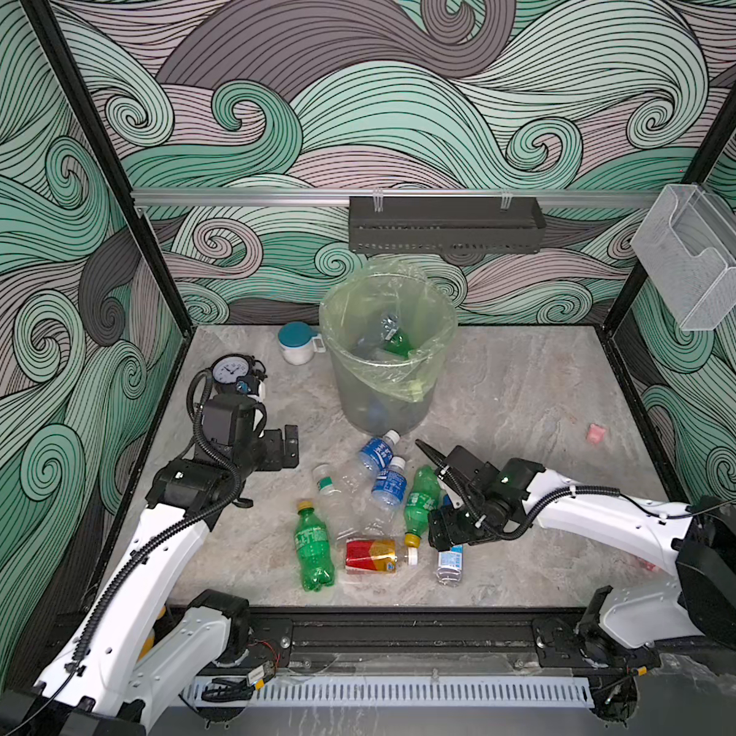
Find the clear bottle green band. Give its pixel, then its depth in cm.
(340, 509), 89.4 cm
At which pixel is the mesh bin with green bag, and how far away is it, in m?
(392, 395), 0.845 m
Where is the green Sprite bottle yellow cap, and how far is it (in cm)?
(315, 563), 78.4 cm
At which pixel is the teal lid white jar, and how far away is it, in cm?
(299, 343), 109.3 cm
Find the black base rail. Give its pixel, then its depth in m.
(335, 639), 0.765 m
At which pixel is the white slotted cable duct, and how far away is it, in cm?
(270, 694), 70.9 cm
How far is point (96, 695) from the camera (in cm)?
37.8
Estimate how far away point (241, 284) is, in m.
1.161
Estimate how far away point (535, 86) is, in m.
0.822
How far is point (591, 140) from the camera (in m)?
0.890
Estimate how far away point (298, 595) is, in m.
0.801
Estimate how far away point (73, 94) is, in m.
0.799
